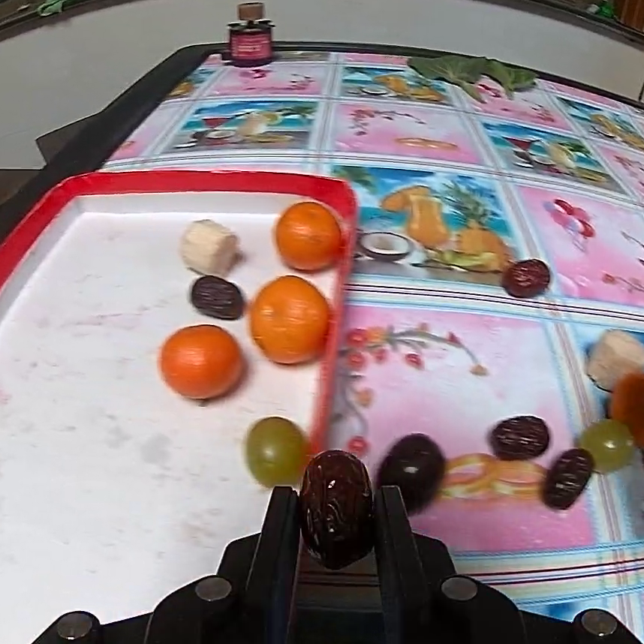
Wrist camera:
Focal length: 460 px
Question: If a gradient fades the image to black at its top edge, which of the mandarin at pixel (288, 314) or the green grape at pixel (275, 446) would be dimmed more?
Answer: the mandarin

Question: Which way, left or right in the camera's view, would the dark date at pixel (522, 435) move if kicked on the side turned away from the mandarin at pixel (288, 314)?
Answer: left

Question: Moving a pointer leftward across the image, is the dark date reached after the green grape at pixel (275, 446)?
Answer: no

